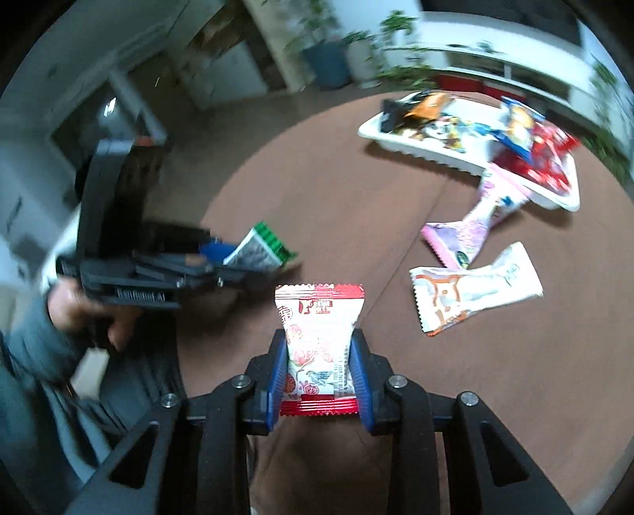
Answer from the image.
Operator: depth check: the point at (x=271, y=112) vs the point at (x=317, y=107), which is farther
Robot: The point at (x=271, y=112) is farther.
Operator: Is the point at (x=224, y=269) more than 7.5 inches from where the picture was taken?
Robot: No
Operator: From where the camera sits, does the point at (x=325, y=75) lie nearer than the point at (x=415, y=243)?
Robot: No
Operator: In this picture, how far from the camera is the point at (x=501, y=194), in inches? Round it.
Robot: 6 inches from the camera.
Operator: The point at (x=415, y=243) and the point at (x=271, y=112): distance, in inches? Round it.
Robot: My estimate is 113 inches.
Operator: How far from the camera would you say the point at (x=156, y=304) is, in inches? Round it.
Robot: I'd estimate 5 inches.
